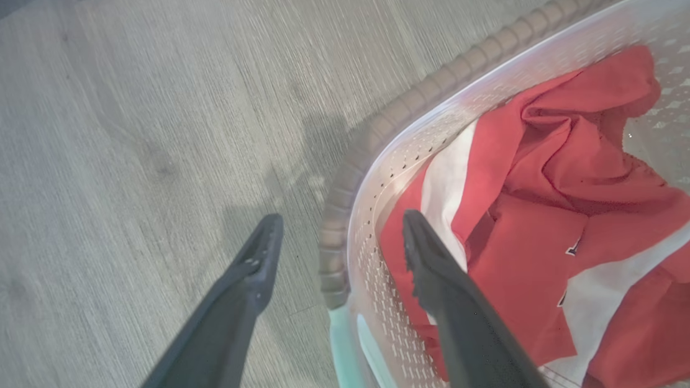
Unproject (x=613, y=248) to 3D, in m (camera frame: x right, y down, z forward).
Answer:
(0.165, 0.034, 0.179)

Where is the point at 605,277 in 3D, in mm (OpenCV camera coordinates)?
(167, 54, 187)

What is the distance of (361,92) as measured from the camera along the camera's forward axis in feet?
0.88

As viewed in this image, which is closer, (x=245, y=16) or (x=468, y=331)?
(x=468, y=331)

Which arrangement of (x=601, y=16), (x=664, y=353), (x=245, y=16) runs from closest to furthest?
(x=601, y=16)
(x=664, y=353)
(x=245, y=16)

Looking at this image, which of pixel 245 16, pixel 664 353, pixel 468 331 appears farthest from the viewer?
pixel 245 16

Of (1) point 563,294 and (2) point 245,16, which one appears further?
(2) point 245,16

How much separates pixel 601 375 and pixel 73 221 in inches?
17.73

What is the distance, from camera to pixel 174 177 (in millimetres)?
279

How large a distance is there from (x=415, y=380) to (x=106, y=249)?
290 millimetres

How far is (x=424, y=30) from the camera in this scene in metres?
0.26

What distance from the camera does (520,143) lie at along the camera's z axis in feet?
0.68

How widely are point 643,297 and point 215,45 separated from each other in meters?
0.39

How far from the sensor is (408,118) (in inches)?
4.91

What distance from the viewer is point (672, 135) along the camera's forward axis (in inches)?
8.40

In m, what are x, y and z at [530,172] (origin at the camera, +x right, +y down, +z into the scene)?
(0.126, -0.015, 0.202)

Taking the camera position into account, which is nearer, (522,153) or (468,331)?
(468,331)

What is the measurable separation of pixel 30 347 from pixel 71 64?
0.28 m

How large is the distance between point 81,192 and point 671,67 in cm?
48.4

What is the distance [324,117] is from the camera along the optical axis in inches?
10.61

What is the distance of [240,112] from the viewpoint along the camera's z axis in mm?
273

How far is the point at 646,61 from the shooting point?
0.18 m

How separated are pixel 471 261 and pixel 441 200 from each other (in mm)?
48
